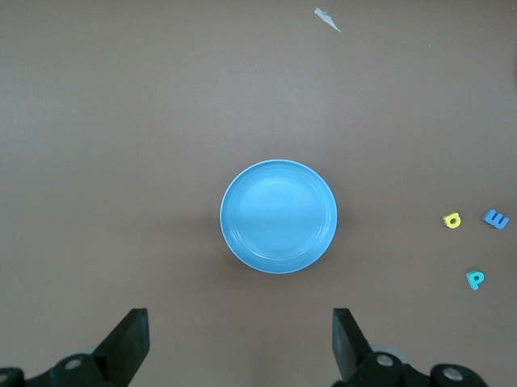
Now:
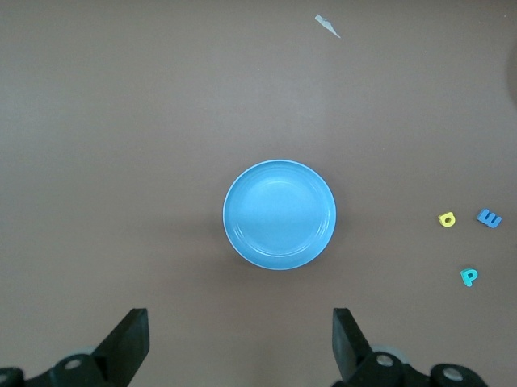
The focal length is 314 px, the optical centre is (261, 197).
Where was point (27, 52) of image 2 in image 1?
[16, 49]
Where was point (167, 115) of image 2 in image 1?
[162, 114]
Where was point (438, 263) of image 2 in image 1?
[443, 265]
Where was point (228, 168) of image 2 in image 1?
[225, 169]
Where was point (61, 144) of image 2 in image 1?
[53, 144]
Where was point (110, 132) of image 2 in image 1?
[103, 132]
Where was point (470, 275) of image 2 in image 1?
[476, 277]
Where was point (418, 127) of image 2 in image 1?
[422, 125]
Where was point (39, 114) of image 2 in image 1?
[29, 113]
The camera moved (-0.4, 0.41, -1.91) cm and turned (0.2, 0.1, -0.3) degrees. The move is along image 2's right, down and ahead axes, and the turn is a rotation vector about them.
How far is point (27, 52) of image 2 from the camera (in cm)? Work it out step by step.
In image 1: (16, 49)
Lens distortion: small
With the camera's turn undone = (16, 49) rotated by (-0.2, -0.1, 0.3) degrees = (16, 49)
Parallax in x = 16 - 27 = -11 px
Pixels from centre = 16 - 261 = -245 px
Depth = (focal length * move right - pixels from centre * move ahead) / parallax = (314 * (-0.4) - (-245) * (-1.91)) / (-11) = (-125.6 - 467.95) / (-11) = -593.55 / (-11) = 54.0 cm
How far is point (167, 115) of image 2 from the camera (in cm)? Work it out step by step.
In image 1: (162, 114)
Lens distortion: small
With the camera's turn undone = (162, 114) rotated by (-0.2, -0.1, 0.3) degrees = (162, 115)
Parallax in x = 162 - 167 = -5 px, too small to triangulate
Depth by eye ≈ 55.3 cm
